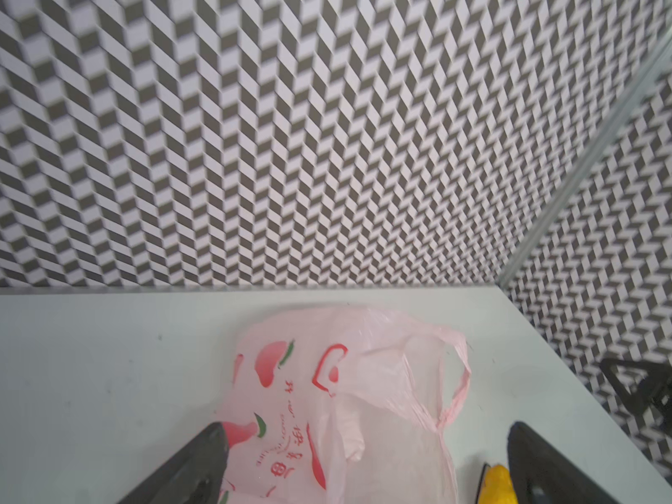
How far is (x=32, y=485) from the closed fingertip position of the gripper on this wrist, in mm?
444

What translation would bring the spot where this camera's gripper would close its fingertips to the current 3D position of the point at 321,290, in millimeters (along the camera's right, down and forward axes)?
(-33, 35, 581)

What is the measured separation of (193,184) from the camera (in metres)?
0.50

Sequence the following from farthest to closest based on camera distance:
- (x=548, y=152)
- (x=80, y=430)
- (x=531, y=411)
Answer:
(x=548, y=152), (x=531, y=411), (x=80, y=430)

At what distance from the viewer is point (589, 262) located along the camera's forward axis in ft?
2.24

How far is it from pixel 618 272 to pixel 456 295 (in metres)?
0.36

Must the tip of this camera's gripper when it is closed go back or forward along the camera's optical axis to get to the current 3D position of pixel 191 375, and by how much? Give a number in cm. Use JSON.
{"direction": "forward", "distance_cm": 34.9}

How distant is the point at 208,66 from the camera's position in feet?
1.33

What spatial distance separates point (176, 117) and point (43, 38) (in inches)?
5.61

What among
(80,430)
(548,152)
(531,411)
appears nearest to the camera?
(80,430)

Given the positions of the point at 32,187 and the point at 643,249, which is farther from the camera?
the point at 643,249

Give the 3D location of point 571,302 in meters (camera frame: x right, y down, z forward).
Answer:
(0.623, 0.124, 0.721)

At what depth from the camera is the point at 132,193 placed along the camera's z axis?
480 millimetres

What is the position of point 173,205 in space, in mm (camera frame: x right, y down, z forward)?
(-286, -76, 509)

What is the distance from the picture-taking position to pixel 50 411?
368 mm

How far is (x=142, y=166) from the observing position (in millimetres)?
460

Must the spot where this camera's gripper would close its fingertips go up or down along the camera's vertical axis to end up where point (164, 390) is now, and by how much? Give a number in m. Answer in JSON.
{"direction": "down", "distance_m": 0.137}

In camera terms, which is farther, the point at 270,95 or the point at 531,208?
the point at 531,208

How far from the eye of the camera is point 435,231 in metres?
0.71

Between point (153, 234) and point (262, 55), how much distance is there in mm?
347

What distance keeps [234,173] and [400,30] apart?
1.116 ft

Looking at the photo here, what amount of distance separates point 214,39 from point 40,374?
1.609 ft

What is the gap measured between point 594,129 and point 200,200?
887 mm

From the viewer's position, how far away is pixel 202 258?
0.58m

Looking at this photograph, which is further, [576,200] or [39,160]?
[576,200]

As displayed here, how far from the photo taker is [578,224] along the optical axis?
706 millimetres

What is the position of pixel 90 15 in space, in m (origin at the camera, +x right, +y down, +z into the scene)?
(-0.290, -0.261, 0.352)
